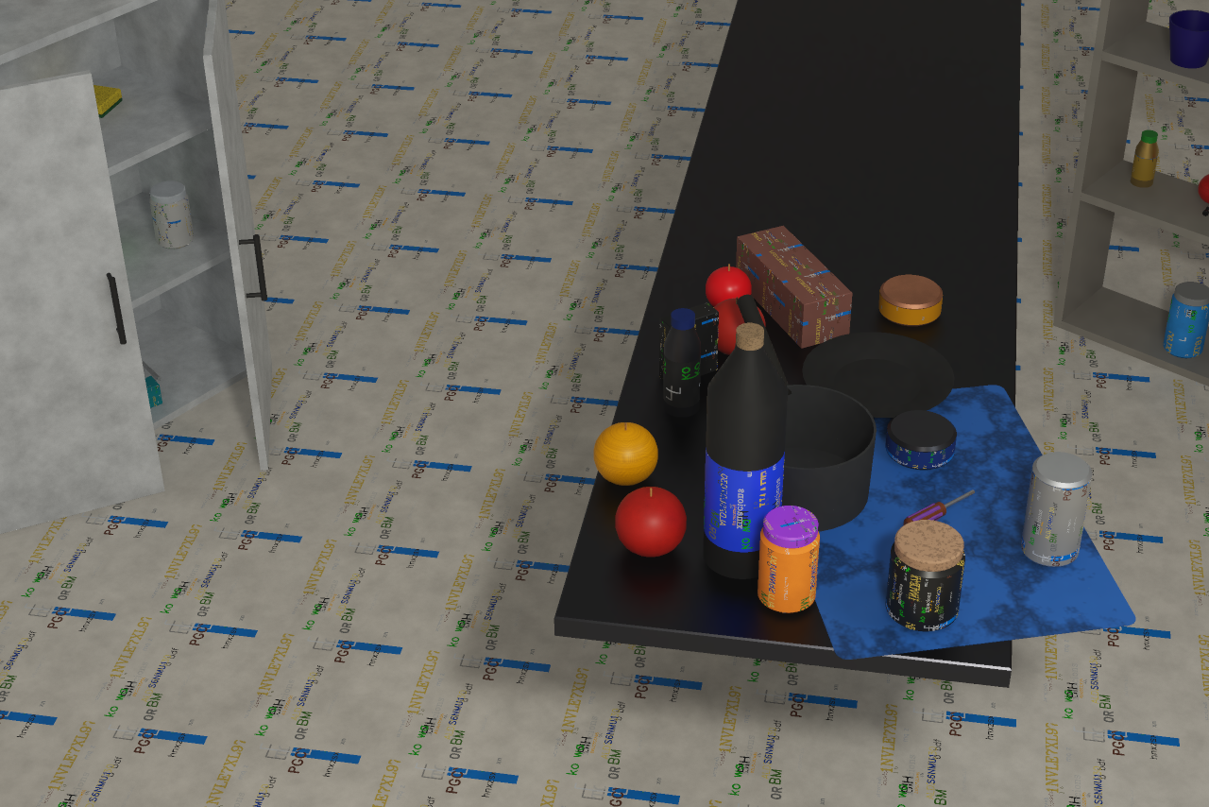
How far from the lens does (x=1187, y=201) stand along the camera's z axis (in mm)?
3734

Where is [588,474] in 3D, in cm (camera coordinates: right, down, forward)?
(-2.8, 13.0, 357.0)

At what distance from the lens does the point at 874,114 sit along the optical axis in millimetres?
3171

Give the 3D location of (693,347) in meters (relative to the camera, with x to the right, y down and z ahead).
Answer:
(0.111, -0.070, 2.445)

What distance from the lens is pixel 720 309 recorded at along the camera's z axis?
2.581m

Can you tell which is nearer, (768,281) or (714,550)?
(714,550)

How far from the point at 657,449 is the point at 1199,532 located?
1436 millimetres

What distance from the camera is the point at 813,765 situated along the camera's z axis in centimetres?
297.8

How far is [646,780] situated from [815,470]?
877 millimetres

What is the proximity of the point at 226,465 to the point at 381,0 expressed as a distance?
2054mm

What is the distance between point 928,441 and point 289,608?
131.3cm

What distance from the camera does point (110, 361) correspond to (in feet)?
10.980

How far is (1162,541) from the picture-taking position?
3.401 metres

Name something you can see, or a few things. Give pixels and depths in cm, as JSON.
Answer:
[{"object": "screwdriver", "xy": [934, 510], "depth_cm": 231.2}, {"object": "bottle", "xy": [742, 455], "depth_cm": 214.1}]

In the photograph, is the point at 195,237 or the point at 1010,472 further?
the point at 195,237

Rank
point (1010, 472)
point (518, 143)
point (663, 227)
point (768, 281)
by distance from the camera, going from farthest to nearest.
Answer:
1. point (518, 143)
2. point (663, 227)
3. point (768, 281)
4. point (1010, 472)

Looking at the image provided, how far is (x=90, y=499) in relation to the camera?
3.480 meters

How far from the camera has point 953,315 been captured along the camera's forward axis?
2.688 metres
